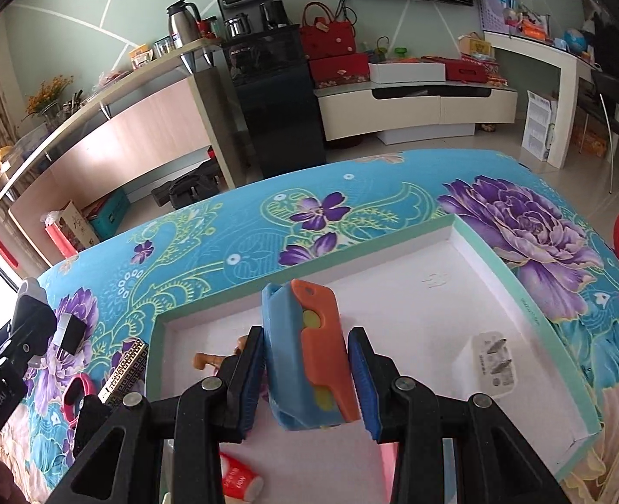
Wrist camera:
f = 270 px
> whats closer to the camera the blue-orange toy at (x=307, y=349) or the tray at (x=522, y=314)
blue-orange toy
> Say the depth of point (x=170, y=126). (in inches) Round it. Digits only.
44
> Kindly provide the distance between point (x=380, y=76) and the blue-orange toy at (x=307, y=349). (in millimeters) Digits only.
1357
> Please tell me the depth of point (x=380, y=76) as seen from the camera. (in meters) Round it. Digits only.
1.06
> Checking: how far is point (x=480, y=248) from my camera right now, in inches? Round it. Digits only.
7
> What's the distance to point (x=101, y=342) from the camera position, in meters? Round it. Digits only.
0.23
